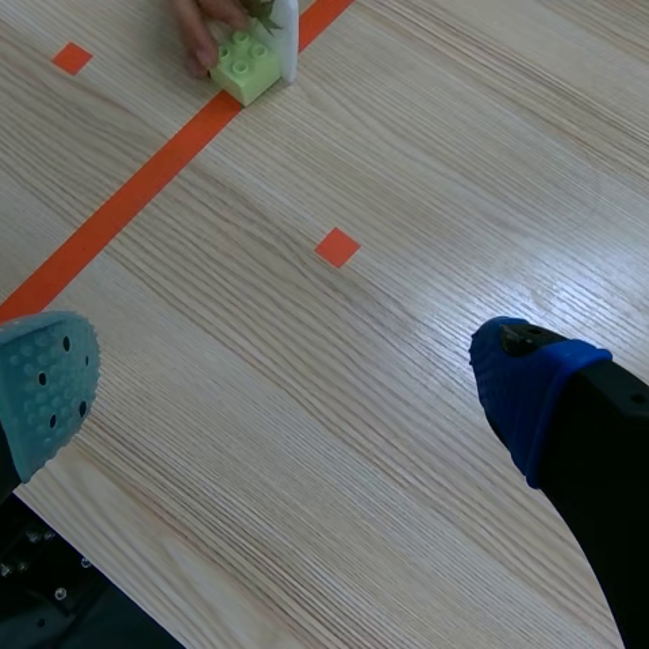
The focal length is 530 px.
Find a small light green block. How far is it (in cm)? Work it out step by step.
Pixel: (246, 70)
Opposite edges: (222, 44), (267, 89)
Size in pixels = √((267 − 222)² + (89 − 44)²) = 64 px
True size ≈ 3.8 cm
Depth = focal length × true size ÷ size in pixels = 530 × 3.8 ÷ 64 = 31.5 cm
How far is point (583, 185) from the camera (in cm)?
33.7
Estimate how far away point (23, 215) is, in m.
0.312
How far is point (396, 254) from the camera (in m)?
0.316
